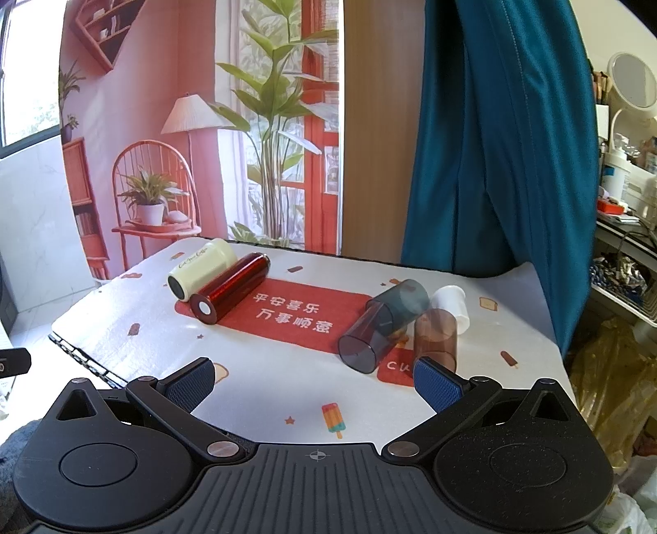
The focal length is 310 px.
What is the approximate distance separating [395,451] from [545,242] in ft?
1.656

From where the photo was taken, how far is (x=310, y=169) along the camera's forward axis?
0.868 metres

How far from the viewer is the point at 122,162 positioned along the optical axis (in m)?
0.923

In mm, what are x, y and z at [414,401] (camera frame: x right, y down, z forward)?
(126, 147, 369)

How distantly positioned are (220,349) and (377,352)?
9.38 inches

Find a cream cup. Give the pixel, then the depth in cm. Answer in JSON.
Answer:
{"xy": [202, 269], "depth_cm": 56.1}

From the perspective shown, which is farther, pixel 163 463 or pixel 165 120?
pixel 165 120

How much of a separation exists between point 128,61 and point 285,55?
602 mm

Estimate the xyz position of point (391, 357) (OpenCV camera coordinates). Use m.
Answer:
(0.110, 0.103, 0.439)

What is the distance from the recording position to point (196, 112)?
807 mm

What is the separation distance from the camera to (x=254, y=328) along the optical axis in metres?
0.503

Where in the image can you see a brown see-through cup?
[435,335]

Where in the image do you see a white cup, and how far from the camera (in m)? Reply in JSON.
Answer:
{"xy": [452, 308], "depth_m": 0.454}

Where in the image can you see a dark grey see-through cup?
(380, 327)

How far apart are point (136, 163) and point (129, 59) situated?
418mm

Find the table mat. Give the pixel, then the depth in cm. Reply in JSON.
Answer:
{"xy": [267, 382], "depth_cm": 40.4}

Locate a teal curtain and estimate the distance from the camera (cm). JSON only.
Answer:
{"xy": [493, 136], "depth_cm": 41.3}

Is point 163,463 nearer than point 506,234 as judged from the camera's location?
Yes

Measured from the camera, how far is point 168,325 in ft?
1.643

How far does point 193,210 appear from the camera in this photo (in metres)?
0.998

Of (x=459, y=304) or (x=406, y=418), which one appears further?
(x=459, y=304)

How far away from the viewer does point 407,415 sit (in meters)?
0.349

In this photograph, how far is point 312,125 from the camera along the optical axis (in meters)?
0.797
